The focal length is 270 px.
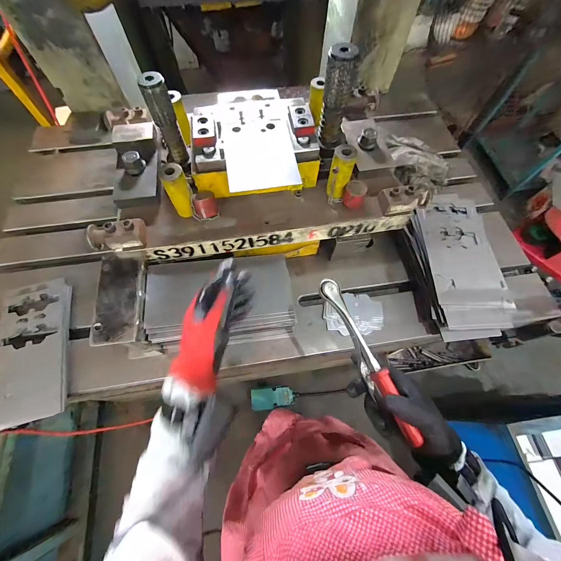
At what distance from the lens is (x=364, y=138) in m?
0.56

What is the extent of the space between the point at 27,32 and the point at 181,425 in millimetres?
980

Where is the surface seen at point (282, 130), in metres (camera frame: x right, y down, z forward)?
(0.003, -0.279, 0.496)

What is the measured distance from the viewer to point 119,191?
50.5cm

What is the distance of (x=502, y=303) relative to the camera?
20.71 inches

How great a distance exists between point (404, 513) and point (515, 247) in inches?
27.54

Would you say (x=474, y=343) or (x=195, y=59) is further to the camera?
(x=195, y=59)

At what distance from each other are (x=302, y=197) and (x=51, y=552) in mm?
1470

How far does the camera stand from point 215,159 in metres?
0.47

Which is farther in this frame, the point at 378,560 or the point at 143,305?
the point at 143,305

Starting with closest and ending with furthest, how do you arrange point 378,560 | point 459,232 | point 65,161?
point 378,560 < point 459,232 < point 65,161

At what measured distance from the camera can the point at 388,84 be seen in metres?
0.86

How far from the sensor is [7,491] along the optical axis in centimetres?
81.2

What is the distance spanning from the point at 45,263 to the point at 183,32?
1800 mm

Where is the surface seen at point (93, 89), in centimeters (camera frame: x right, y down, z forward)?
(-53.2, -54.2, 75.5)

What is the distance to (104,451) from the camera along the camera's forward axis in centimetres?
138.8

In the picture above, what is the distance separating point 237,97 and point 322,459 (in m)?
0.68

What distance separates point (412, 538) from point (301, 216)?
457 mm

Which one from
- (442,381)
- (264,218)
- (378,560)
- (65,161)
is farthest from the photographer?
(442,381)

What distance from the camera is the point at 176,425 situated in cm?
29.6

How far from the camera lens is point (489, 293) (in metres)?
0.54

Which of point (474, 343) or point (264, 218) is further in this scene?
point (474, 343)

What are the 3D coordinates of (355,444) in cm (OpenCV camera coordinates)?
(13.9, 30.3, 49.2)
